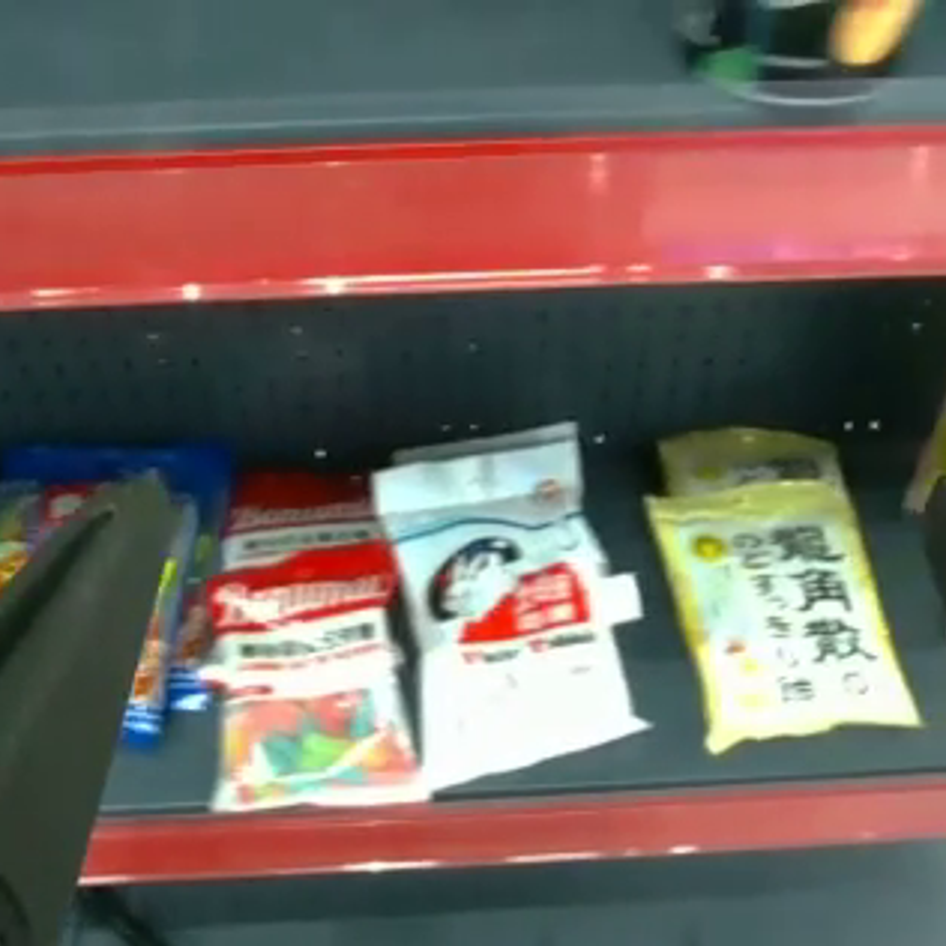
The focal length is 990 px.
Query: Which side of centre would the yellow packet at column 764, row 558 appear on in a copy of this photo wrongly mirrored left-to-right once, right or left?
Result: Left.
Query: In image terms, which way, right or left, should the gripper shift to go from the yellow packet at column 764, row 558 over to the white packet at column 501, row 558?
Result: Left.
